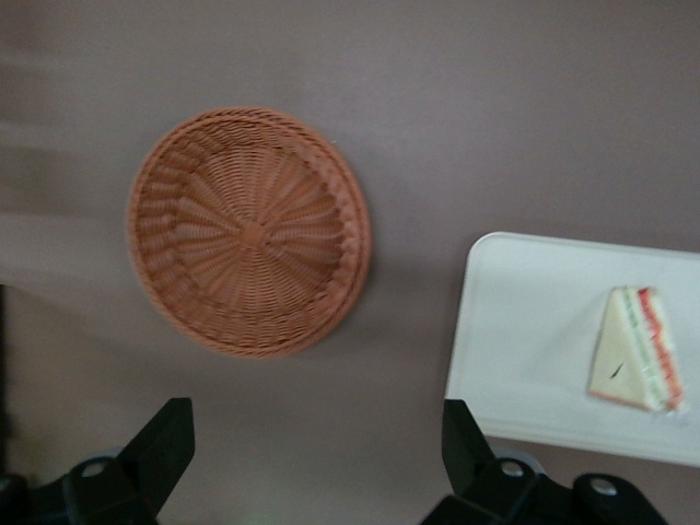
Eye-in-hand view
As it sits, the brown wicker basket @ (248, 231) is 5.9 centimeters tall.
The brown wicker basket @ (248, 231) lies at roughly 53.0 centimeters from the camera.
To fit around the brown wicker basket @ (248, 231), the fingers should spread 28.8 centimeters.
